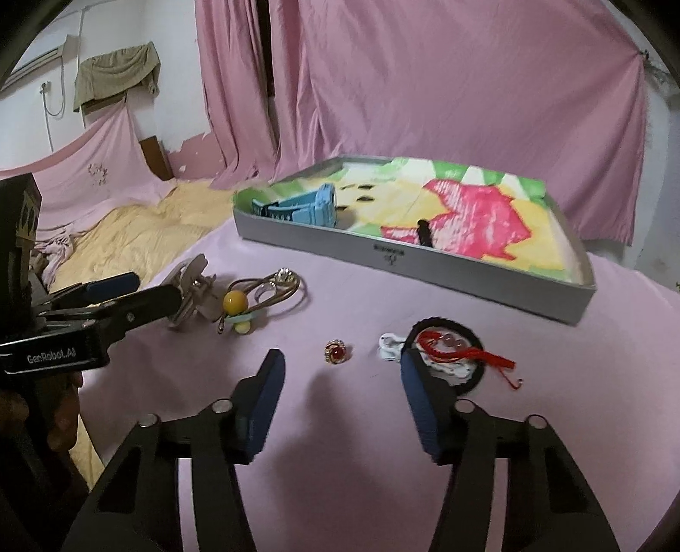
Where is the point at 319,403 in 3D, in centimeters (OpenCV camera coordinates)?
(-1.1, 6.8, 13.0)

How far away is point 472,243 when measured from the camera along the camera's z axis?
23.1 centimetres

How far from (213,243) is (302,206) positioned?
12.3cm

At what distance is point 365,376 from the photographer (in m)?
0.14

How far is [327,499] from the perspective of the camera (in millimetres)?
88

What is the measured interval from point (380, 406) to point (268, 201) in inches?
10.52

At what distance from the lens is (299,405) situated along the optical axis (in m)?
0.13

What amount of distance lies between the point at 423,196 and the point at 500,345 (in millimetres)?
239

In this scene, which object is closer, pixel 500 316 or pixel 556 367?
pixel 556 367

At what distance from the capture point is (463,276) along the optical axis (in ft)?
0.56

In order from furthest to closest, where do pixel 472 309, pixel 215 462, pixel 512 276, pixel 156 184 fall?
pixel 156 184
pixel 472 309
pixel 512 276
pixel 215 462

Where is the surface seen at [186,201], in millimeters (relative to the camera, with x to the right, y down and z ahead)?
(-1000, -500, 1478)

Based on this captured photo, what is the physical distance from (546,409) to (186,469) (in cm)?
20.6

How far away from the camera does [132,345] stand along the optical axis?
0.17 metres

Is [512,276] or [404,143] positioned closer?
[512,276]

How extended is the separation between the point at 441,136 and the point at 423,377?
3.120 feet

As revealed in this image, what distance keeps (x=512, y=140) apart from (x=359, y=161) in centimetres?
69.5

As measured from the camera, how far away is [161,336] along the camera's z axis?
6.79 inches

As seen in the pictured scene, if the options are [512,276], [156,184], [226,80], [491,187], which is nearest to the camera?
[512,276]

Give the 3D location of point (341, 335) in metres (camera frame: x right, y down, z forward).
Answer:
(0.001, 0.038, 0.166)

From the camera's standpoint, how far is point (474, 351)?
0.13 m

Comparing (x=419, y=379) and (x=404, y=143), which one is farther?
(x=404, y=143)

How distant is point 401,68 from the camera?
713mm
